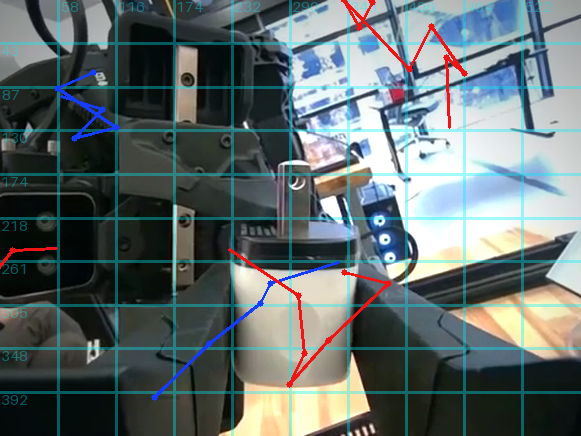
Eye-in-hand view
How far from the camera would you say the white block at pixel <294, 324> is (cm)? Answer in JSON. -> {"result_cm": 9.2}
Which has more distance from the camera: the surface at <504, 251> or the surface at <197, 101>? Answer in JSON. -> {"result": "surface at <504, 251>"}
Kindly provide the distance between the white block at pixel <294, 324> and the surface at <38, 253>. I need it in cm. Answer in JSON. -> {"result_cm": 11.1}
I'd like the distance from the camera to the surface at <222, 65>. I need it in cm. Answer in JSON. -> {"result_cm": 16.2}
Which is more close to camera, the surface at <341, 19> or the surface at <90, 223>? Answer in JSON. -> {"result": "surface at <90, 223>"}
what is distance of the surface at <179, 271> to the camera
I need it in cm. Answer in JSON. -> {"result_cm": 16.1}
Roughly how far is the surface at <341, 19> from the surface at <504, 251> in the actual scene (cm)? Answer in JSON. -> {"result_cm": 340.4}
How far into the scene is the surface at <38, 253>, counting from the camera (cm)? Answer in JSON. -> {"result_cm": 14.5}
